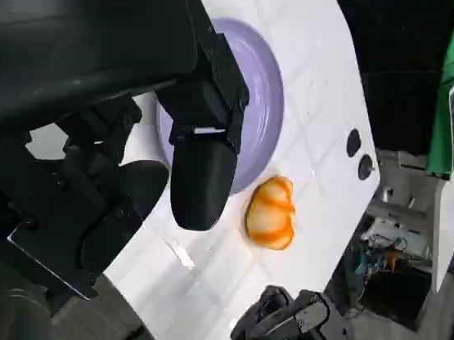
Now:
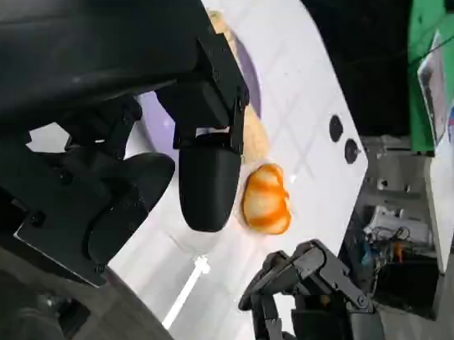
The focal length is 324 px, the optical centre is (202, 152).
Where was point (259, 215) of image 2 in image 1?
[262, 230]
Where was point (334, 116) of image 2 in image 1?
[354, 130]
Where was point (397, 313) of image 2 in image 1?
[380, 320]
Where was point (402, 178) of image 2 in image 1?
[409, 190]
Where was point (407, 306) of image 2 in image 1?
[392, 315]
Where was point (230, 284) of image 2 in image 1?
[223, 295]
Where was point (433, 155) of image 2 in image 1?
[448, 179]
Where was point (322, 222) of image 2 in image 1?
[324, 238]
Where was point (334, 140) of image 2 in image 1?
[350, 155]
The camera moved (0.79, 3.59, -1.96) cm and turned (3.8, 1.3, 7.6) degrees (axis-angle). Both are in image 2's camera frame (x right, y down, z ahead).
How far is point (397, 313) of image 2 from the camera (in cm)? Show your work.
In image 1: (380, 320)
Lens distortion: small
Corrected for the turn = (380, 320) rotated by (-3.8, -1.3, -7.6) degrees = (399, 320)
Shift in y = 320 − 313 = 7 px, too small to triangulate
Estimated depth ≈ 243.1 cm
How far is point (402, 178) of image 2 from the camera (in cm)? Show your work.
In image 1: (409, 190)
Lens distortion: small
Corrected for the turn = (409, 190) rotated by (-3.8, -1.3, -7.6) degrees = (405, 184)
Shift in y = 184 − 178 = 6 px, too small to triangulate
Estimated depth ≈ 280.7 cm
